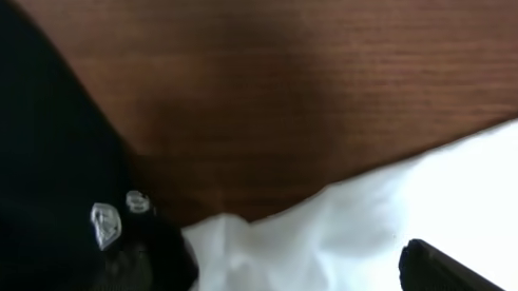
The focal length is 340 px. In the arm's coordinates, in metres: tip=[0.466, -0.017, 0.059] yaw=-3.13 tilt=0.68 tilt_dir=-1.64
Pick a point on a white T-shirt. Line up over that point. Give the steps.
White T-shirt: pixel (443, 200)
Going straight down, the gripper lands at: (265, 241)
Gap right in the picture ≈ 0.088 m
Gap up in the picture ≈ 0.019 m
Picture right, in the arm's axes = (cos(yaw), sin(yaw)) = (cos(-3.13), sin(-3.13)) = (-1.000, -0.012)
Picture up, in the arm's axes = (-sin(yaw), cos(yaw)) = (0.012, -1.000)
Move = gap right * picture right + gap up * picture up = 0.088 * (-1.000, -0.012) + 0.019 * (0.012, -1.000) = (-0.088, -0.020) m
Target = tip + move = (0.466, -0.017) + (-0.088, -0.020) = (0.378, -0.037) m
Distance to move = sqrt((-0.088)^2 + (-0.020)^2) = 0.090 m
Lined up before moving (within 0.02 m)? 0.090 >= 0.02, so no
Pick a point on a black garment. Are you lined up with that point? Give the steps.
Black garment: pixel (21, 158)
Going straight down, the gripper lands at: (265, 241)
Gap right in the picture ≈ -0.107 m
Gap up in the picture ≈ 0.034 m
Picture right, in the arm's axes = (cos(yaw), sin(yaw)) = (cos(-3.13), sin(-3.13)) = (-1.000, -0.012)
Picture up, in the arm's axes = (-sin(yaw), cos(yaw)) = (0.012, -1.000)
Move = gap right * picture right + gap up * picture up = -0.107 * (-1.000, -0.012) + 0.034 * (0.012, -1.000) = (0.107, -0.033) m
Target = tip + move = (0.466, -0.017) + (0.107, -0.033) = (0.573, -0.050) m
Distance to move = sqrt(0.107^2 + (-0.033)^2) = 0.112 m
Lined up (within 0.02 m)? 0.112 >= 0.02, so no
